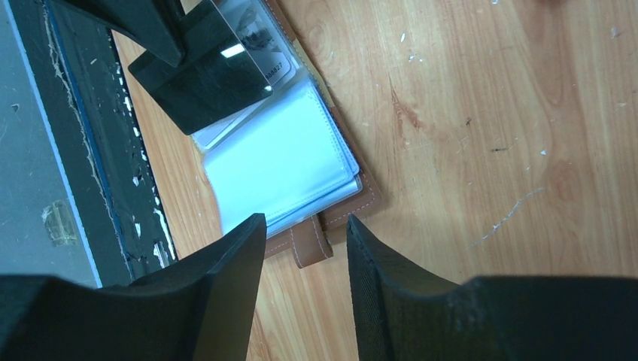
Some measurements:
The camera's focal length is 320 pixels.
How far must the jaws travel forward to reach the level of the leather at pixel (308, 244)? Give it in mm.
7 millimeters
